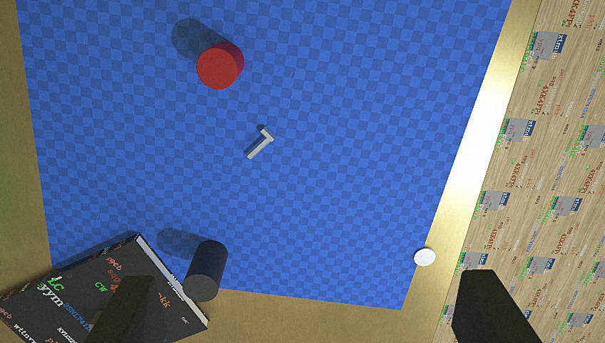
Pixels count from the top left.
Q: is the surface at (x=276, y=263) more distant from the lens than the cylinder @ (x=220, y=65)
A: yep
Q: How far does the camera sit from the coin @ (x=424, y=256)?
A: Roughly 17.7 in.
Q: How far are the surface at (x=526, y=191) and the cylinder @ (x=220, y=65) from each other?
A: About 53.0 in, straight-line.
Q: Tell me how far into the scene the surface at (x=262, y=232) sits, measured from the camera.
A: Maybe 17.2 in.
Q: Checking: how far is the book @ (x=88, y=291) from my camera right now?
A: 17.9 in or so.
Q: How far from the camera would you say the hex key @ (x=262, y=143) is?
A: Somewhere near 15.1 in.
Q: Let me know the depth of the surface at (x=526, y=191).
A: That's 52.9 in.
